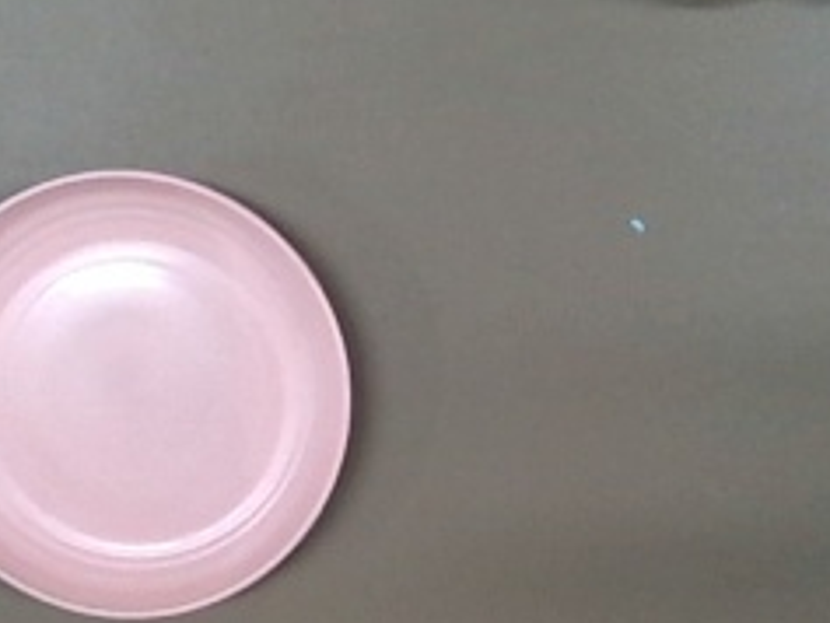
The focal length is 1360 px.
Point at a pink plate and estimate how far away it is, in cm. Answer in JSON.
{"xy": [124, 397], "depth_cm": 61.6}
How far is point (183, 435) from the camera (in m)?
0.618
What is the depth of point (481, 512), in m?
0.622
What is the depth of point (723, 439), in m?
0.611
